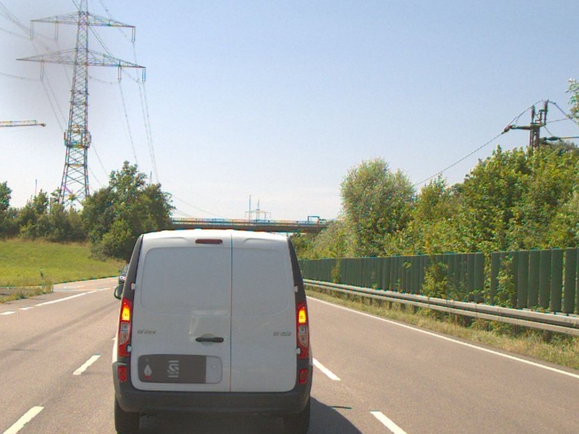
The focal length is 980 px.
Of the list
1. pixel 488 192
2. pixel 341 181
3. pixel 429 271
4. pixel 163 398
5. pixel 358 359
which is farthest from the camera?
pixel 341 181

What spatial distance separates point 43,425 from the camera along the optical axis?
29.1 ft

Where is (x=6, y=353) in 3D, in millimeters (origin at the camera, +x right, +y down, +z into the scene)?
(-4685, 2144, 15876)

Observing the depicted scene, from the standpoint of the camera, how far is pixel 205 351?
815 centimetres

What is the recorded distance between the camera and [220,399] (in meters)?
8.13

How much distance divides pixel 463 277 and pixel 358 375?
43.1ft

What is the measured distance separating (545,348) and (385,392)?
7.17 m

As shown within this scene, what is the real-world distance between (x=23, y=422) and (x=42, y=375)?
3.96 m

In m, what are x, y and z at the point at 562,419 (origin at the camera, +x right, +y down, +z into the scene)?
(2.81, 1.99, 10.21)

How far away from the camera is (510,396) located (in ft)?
38.8

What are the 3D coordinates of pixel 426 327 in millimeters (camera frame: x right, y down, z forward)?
(3615, 2783, 26101)

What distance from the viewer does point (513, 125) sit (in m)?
48.9

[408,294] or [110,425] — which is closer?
[110,425]

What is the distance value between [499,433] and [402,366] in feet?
20.1

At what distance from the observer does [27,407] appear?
9984 mm

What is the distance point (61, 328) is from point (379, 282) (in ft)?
60.6

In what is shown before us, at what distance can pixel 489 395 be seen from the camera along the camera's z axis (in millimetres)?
11789

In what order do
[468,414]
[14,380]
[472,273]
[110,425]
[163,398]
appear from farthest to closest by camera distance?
[472,273]
[14,380]
[468,414]
[110,425]
[163,398]

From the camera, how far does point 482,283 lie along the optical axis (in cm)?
2489

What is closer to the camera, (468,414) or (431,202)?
(468,414)

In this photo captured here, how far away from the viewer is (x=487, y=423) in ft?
31.8

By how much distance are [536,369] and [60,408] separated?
8.15 meters

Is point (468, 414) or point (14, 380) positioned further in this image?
point (14, 380)
